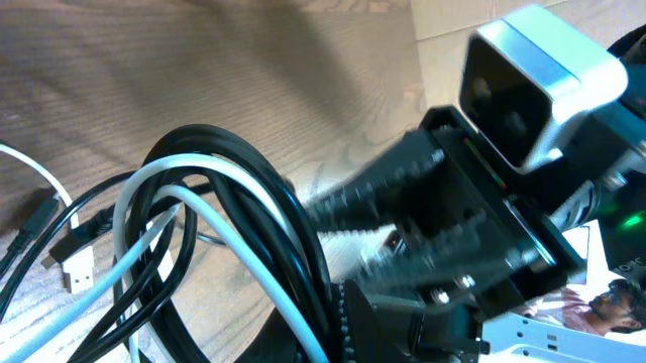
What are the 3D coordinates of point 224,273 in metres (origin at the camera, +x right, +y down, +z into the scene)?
(-0.087, 0.079, 0.282)

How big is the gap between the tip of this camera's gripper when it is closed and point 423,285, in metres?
0.054

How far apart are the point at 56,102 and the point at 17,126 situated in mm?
23

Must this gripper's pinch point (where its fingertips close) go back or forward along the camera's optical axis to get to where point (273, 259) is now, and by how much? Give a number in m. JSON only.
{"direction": "back", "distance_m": 0.022}

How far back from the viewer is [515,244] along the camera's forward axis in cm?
12.7

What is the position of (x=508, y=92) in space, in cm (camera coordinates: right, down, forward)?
(6.0, -2.9, 10.6)

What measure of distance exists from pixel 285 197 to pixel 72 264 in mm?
179

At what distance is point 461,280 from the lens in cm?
12.6

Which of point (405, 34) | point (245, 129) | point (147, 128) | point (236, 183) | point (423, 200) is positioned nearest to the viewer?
point (236, 183)

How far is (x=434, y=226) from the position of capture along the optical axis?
16.4cm

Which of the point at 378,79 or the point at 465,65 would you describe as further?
the point at 378,79

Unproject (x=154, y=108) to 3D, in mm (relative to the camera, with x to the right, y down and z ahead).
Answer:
(-123, -53, 235)

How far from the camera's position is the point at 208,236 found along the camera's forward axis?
0.862 ft

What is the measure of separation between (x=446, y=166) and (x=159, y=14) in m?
0.233

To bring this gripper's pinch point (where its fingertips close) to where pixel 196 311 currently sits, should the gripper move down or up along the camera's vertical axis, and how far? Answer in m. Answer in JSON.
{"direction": "down", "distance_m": 0.068}

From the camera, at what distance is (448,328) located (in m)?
0.374

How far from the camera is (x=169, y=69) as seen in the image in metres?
0.246

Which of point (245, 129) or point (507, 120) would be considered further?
point (245, 129)

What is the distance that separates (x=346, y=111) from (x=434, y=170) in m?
0.348

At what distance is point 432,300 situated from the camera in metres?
0.139

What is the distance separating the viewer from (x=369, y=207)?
0.153 meters

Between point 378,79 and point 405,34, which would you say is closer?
point 378,79

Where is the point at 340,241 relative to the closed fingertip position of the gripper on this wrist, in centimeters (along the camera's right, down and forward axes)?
(2.2, 4.9, 36.1)

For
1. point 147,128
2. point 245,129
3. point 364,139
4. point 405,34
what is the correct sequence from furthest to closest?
point 405,34 > point 364,139 > point 245,129 > point 147,128

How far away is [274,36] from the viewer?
352mm

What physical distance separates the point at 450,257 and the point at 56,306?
0.691 feet

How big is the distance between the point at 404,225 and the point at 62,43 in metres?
0.223
